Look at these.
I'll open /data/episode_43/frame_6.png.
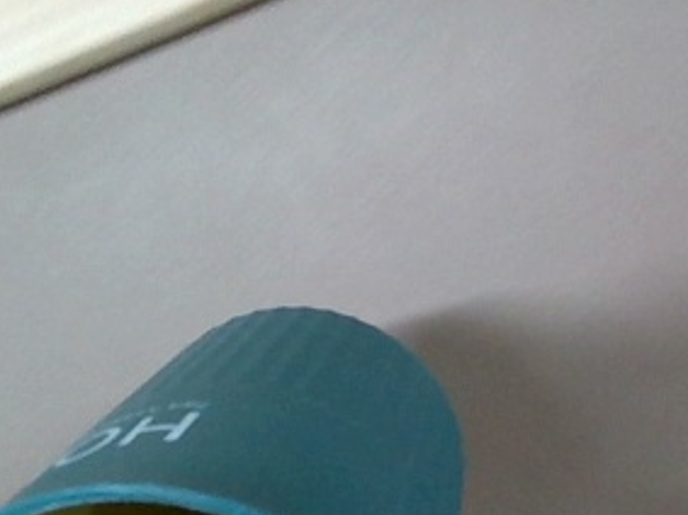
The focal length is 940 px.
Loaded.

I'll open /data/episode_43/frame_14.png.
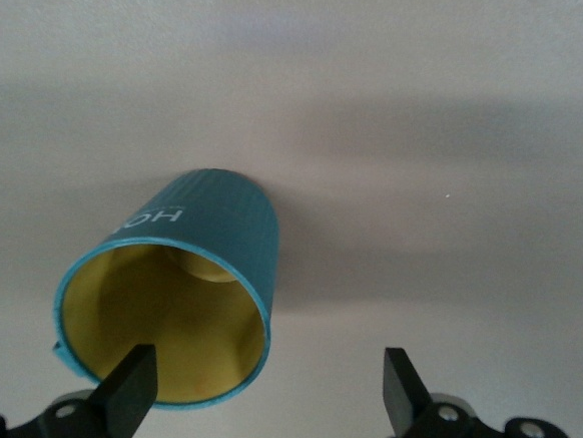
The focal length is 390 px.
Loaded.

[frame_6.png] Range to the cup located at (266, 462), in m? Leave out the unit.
0.146
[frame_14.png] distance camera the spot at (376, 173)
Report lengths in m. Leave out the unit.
0.220
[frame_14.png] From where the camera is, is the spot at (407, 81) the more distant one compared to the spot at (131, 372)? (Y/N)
Y
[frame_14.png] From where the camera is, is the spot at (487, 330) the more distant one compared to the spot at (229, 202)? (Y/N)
Y
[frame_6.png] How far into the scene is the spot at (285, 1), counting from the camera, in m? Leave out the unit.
0.300
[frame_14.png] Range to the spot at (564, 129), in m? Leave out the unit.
0.205
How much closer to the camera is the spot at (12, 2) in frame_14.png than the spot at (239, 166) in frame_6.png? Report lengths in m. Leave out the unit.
0.115
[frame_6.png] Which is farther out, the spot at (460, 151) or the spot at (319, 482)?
spot at (460, 151)
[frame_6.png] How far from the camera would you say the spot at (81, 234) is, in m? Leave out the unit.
0.323
